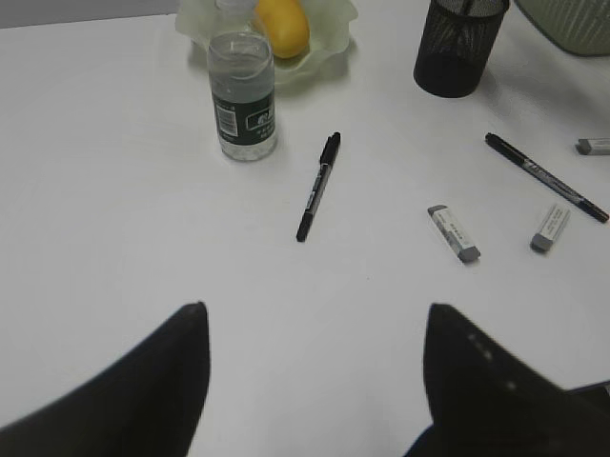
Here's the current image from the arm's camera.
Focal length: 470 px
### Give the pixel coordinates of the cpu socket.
I can't spot any cpu socket.

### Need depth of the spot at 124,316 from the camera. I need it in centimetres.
Estimated at 37.2cm.

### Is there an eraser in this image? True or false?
True.

